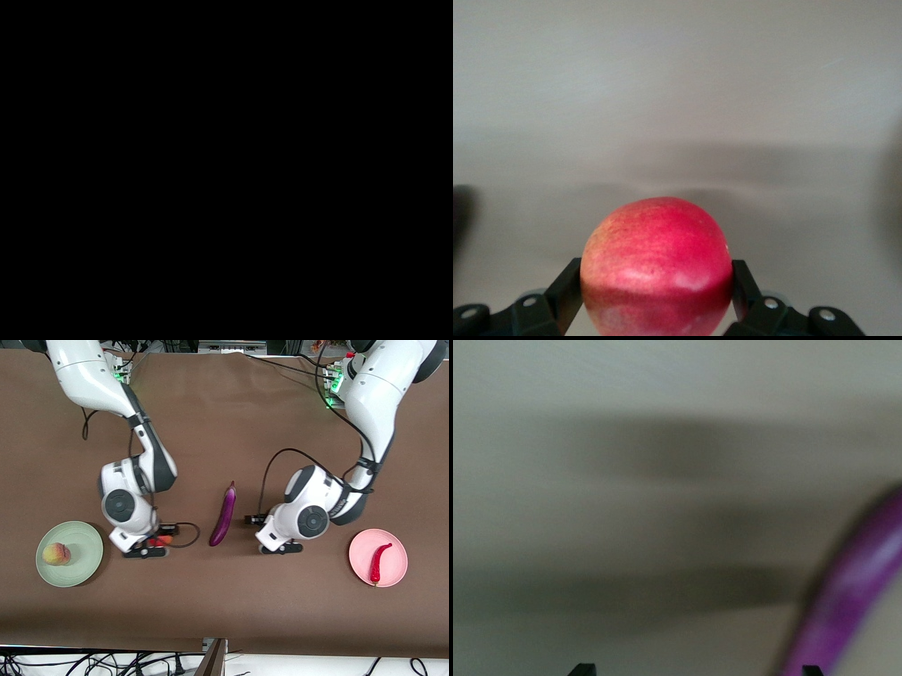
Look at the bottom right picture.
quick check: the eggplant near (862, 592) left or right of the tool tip right
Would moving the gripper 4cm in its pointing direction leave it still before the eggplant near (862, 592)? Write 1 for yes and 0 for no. 1
